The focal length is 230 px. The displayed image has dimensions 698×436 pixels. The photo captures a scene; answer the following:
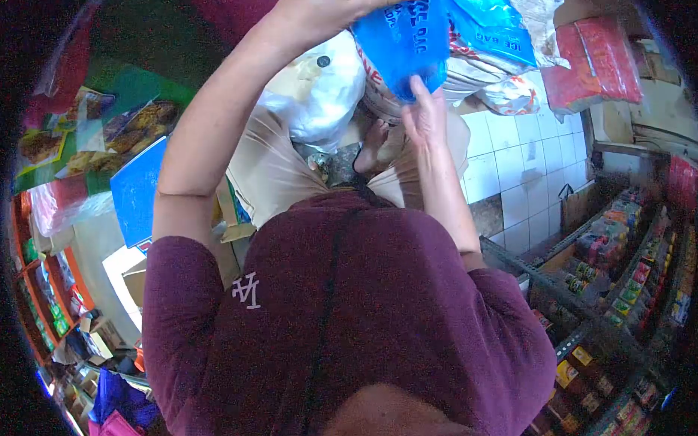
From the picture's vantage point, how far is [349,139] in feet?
2.697

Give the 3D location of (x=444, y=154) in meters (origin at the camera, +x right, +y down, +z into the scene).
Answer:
(0.143, -0.097, 0.319)

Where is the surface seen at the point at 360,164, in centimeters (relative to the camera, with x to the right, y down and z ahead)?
(3.9, -18.3, 77.1)

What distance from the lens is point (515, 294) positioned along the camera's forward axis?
0.234 metres

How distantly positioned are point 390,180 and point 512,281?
318 millimetres

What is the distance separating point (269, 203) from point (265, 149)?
107 millimetres

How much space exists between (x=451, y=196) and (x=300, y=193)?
288 millimetres

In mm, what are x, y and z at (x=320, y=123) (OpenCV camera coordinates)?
(-68, -223, 511)

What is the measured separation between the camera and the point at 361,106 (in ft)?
2.385

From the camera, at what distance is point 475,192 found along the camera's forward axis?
3.020ft

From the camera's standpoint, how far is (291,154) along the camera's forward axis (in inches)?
17.50

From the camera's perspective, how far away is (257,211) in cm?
44.0

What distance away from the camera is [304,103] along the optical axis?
0.487 metres

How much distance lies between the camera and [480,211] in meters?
0.953

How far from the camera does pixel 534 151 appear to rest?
0.885m
